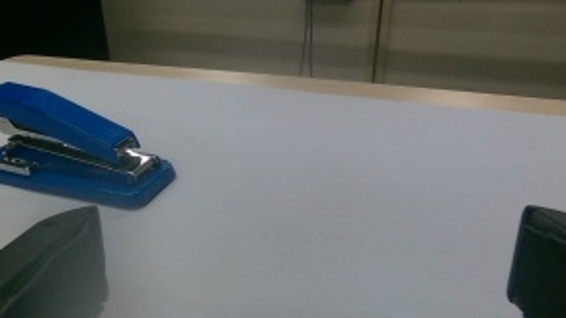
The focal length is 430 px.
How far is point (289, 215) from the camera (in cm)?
25.2
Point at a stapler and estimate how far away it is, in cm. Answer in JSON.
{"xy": [71, 157], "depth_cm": 28.0}
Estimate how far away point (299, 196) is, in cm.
26.9
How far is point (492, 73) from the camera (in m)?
1.369
